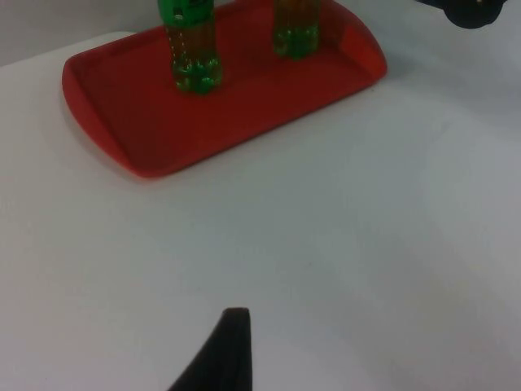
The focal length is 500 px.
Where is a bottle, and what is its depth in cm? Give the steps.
Position in the image: (189, 20)
Opposite edges: (170, 48), (215, 42)
Size in pixels = sqrt((215 - 170)^2 + (48 - 42)^2) = 45 px
Real size: about 5.1 cm
Depth = focal length * real size / size in pixels = 500 * 5.1 / 45 = 56.7 cm
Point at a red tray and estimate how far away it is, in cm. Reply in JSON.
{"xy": [158, 129], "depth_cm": 57.2}
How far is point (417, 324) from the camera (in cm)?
41.9
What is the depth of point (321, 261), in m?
0.460
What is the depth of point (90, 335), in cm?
41.6
